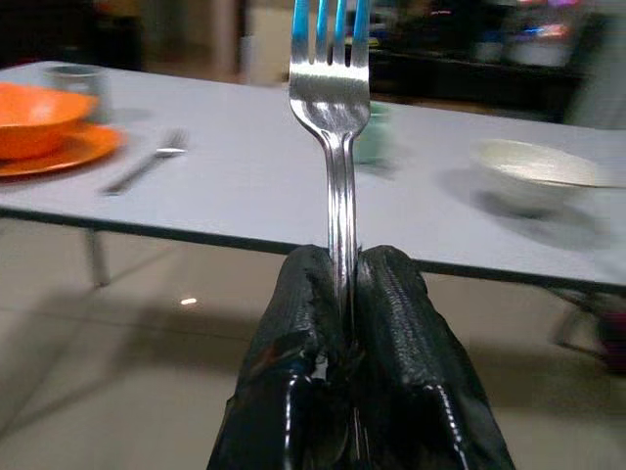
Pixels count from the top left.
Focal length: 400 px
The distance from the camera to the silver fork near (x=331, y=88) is 12 centimetres.
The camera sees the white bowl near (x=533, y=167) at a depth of 49 centimetres.
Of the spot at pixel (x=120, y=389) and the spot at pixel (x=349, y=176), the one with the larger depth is the spot at pixel (x=120, y=389).
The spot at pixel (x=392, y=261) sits 9 centimetres from the camera.
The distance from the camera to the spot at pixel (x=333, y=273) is 9 centimetres.
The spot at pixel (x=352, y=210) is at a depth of 11 centimetres.
